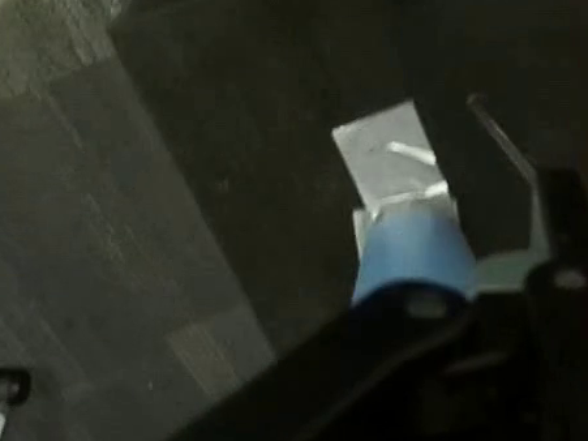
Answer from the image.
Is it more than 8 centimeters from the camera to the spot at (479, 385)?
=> Yep
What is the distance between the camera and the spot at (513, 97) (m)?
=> 0.48 meters from the camera.
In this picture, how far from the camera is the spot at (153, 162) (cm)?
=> About 148 centimeters from the camera.
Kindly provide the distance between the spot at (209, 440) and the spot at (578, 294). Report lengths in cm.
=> About 5 centimeters apart.
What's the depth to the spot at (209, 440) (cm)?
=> About 10 centimeters from the camera.
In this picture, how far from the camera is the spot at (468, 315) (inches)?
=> Looks like 5 inches.
